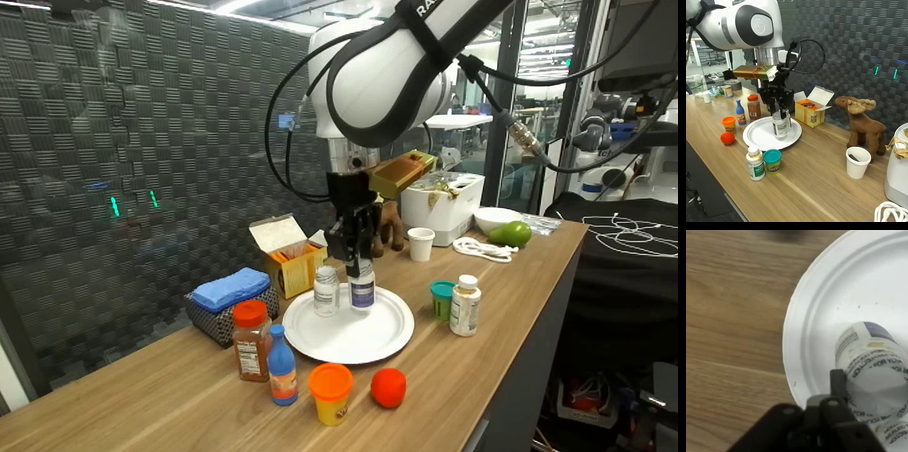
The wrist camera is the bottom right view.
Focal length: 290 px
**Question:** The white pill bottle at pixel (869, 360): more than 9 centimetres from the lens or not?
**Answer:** Yes

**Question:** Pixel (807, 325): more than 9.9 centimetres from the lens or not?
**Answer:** Yes

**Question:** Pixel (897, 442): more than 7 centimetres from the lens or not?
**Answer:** Yes

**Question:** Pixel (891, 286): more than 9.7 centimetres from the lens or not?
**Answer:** Yes

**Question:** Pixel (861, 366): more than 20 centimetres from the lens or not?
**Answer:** No

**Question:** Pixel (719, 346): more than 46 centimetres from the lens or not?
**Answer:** No

